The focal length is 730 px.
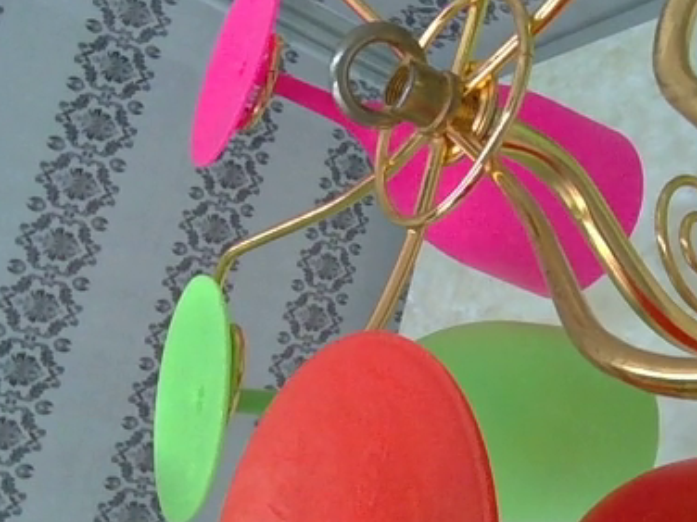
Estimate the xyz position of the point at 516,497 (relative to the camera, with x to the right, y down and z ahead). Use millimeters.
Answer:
(59, 83, 247)

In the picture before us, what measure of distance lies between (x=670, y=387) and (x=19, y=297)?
0.711 m

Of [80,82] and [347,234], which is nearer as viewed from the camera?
[80,82]

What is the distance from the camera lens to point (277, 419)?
0.130 meters

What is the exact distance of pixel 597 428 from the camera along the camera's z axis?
0.249 m

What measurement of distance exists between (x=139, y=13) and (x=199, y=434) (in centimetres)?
62.9

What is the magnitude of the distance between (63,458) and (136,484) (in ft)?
0.239

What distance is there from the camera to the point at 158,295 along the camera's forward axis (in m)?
0.752

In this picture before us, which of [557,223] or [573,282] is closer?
[573,282]

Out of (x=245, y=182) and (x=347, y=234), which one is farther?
(x=347, y=234)

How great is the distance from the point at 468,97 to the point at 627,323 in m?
0.393

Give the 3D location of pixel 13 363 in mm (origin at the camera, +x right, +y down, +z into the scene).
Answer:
(-302, 95, 692)

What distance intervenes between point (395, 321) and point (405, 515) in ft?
2.492

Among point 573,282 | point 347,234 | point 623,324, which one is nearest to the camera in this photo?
point 573,282

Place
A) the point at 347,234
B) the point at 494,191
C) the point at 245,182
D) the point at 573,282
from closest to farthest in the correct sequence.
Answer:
the point at 573,282 < the point at 494,191 < the point at 245,182 < the point at 347,234

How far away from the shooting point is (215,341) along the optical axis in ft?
0.693

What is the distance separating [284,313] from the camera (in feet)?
2.660

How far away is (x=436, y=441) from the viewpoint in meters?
0.091

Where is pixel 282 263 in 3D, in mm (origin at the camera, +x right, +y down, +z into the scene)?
(-70, 4, 812)

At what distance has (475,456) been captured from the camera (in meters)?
0.084

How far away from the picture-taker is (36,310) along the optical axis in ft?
2.304

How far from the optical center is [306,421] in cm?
12.1

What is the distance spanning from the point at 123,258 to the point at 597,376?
0.573m
